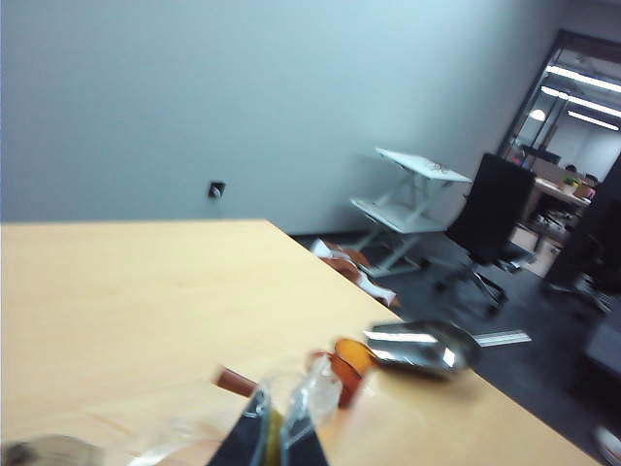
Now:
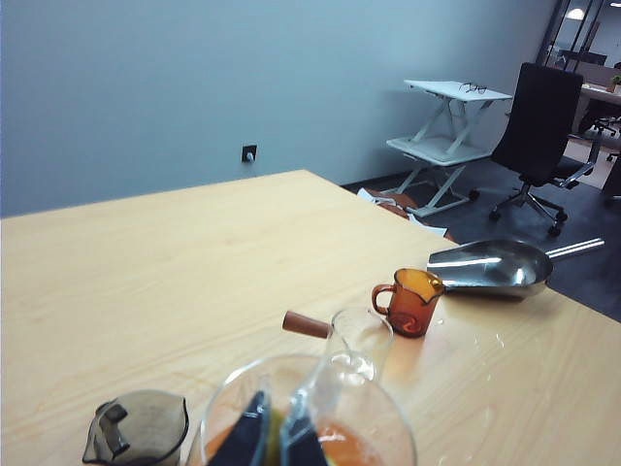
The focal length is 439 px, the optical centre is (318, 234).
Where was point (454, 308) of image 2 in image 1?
[385, 382]
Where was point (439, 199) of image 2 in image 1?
[392, 263]
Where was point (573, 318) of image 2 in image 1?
[493, 407]
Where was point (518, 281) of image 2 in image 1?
[449, 364]
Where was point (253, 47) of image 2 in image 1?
[238, 91]
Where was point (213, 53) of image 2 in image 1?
[198, 90]
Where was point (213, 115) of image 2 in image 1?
[187, 147]
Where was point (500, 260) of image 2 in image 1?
[435, 341]
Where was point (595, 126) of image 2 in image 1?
[544, 219]
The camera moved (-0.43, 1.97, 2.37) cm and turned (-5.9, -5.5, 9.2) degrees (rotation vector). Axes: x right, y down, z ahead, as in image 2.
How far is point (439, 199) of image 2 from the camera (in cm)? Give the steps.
Match in image 1: (392, 263)
Lens distortion: small
Corrected for the turn = (392, 263) rotated by (5.9, 5.5, -9.2) degrees = (436, 202)
Disparity in x = 436 - 439 = -3 px, too small to triangulate
Estimated depth ≈ 302.0 cm
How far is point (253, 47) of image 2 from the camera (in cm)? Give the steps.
Match in image 1: (238, 91)
Lens distortion: small
Corrected for the turn = (238, 91) rotated by (5.9, 5.5, -9.2) degrees = (253, 54)
Disparity in y = 54 - 47 = 7 px, too small to triangulate
Estimated depth ≈ 198.8 cm
